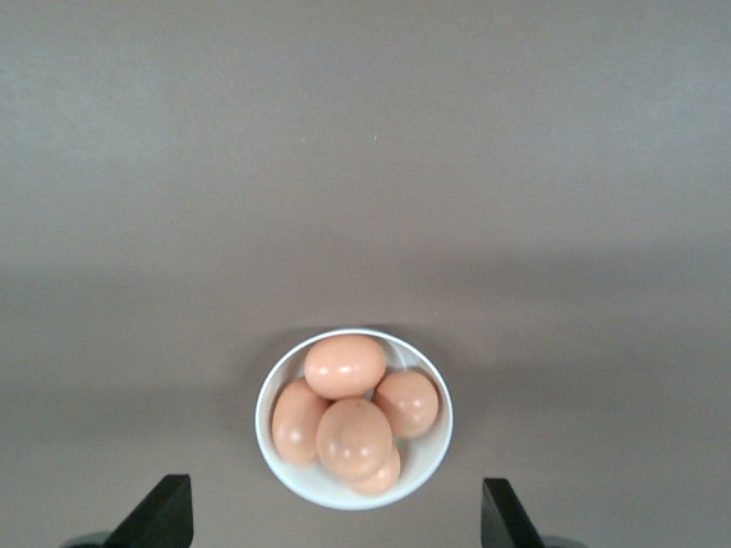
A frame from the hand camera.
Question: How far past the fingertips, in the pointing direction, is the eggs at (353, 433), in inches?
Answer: 3.8 in

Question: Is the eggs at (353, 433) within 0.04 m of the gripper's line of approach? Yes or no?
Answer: yes

